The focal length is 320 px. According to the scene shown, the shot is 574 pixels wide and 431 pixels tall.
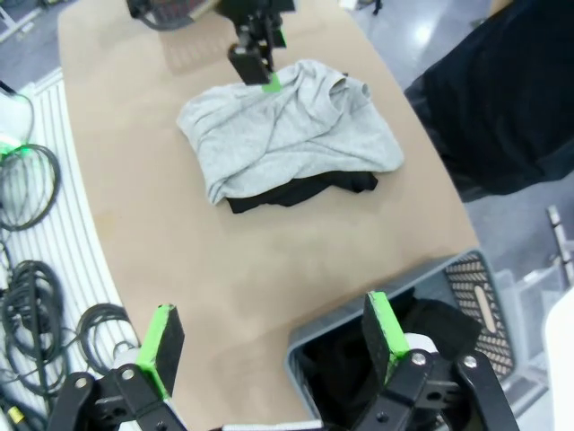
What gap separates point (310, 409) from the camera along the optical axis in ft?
1.16

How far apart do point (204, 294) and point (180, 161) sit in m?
0.22

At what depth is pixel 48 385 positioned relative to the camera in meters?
0.57

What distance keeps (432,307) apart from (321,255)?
7.83 inches

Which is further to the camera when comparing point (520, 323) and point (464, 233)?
point (520, 323)

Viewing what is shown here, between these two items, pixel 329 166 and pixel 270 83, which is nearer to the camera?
pixel 270 83

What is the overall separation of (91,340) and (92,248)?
20.6cm

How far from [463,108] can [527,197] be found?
53.77 inches

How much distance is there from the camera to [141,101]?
0.52 metres

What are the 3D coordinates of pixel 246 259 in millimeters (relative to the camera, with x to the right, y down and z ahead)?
(-62, 56, 497)

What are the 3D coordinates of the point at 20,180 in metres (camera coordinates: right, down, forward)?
(-0.685, -0.108, 0.634)

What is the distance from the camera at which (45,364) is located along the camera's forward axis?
558 mm

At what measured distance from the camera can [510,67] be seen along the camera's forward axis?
1.336 feet

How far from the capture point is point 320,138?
47.5cm

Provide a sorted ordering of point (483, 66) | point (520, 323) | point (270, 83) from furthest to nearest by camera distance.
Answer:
point (520, 323)
point (483, 66)
point (270, 83)

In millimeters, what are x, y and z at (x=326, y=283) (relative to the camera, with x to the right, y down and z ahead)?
(62, 94, 498)

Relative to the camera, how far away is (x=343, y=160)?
47.1cm

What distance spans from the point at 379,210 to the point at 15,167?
34.63 inches

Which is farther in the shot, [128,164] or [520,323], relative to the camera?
[520,323]

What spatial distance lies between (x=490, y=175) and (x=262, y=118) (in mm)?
475

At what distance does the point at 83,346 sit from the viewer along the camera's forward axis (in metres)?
0.58

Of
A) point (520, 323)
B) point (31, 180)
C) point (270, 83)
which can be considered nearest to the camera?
point (270, 83)

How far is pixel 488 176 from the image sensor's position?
1.939ft
